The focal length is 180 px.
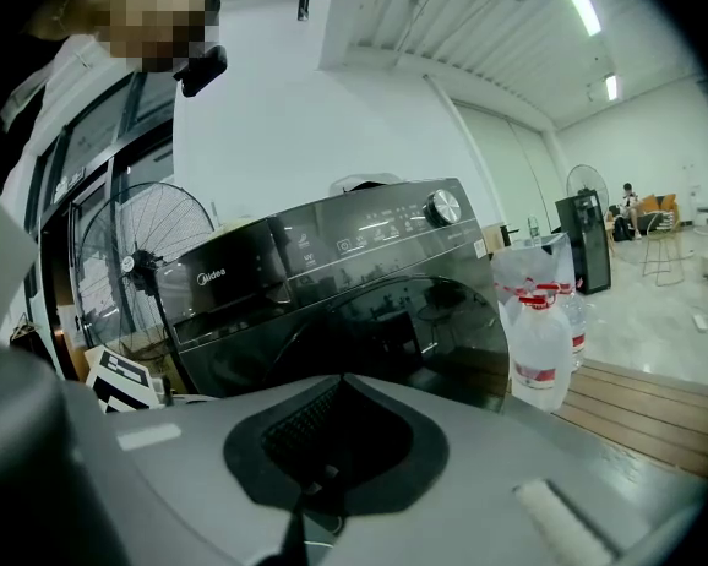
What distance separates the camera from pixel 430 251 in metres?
0.291

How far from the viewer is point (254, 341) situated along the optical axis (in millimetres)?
225

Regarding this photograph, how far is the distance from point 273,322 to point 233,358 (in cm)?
8.1

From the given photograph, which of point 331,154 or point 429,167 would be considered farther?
point 429,167

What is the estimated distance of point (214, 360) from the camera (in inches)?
8.36

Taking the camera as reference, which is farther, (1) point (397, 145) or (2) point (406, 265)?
(1) point (397, 145)

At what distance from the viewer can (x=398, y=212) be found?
0.914 feet

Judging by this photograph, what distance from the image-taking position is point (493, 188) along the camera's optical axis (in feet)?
4.445

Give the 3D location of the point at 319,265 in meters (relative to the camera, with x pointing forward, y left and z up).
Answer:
(0.243, 0.046, 0.024)

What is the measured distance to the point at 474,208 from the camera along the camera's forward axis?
1321 millimetres

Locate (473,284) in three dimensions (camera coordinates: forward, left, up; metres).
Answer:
(0.327, -0.231, -0.003)

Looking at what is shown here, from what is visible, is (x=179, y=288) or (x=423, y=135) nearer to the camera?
(x=179, y=288)

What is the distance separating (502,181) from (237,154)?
2609 millimetres

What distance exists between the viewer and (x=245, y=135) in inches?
34.06

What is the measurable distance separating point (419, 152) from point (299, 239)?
1.434m

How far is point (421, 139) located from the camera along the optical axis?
3.944 feet

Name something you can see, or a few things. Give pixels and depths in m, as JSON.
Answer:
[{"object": "machine", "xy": [320, 273], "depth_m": 0.243}]

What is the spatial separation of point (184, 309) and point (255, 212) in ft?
2.857
